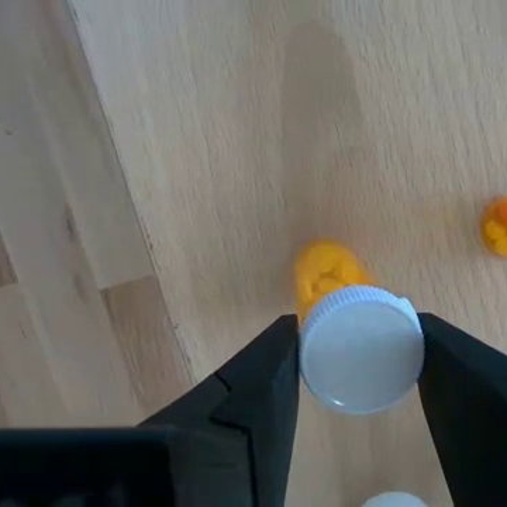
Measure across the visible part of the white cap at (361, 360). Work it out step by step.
True size ≈ 2.6 cm
Edges: (361, 286), (361, 413)
Size in pixels = 413 - 286 = 127 px
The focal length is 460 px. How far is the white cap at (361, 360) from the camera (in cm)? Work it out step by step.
Depth = focal length × true size / size in pixels = 460 × 2.6 / 127 = 9.4 cm
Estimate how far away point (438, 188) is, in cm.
16.0
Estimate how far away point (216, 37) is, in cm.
14.4
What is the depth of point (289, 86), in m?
0.149
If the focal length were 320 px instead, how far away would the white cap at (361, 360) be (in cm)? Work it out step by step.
Depth = focal length × true size / size in pixels = 320 × 2.6 / 127 = 6.6 cm
